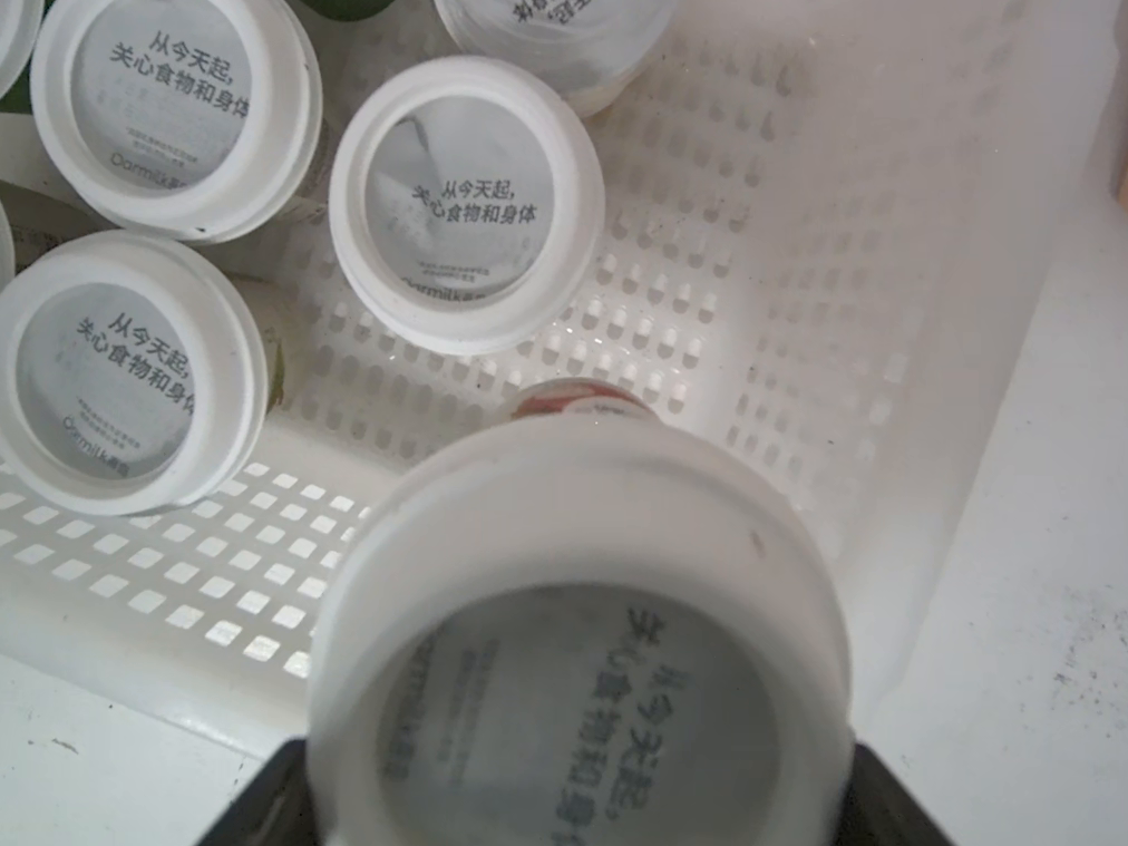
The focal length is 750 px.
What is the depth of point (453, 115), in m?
0.195
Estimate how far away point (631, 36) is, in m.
0.207
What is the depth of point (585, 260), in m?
0.196
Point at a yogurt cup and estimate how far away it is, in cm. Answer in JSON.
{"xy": [467, 180], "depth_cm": 19.8}
